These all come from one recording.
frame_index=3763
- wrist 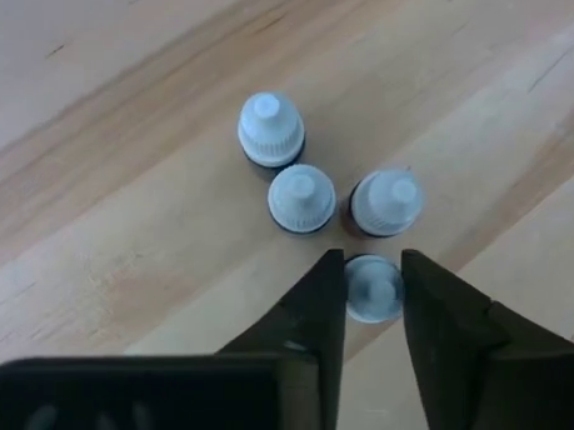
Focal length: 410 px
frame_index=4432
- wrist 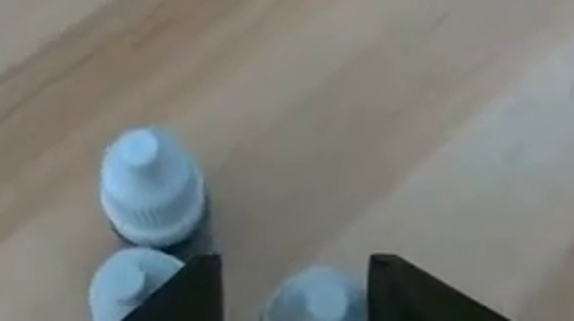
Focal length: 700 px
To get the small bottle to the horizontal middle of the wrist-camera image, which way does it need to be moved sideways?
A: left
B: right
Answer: B
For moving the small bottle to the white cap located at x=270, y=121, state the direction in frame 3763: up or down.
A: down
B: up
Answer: B
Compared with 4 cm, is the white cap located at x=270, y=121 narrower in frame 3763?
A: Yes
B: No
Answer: A
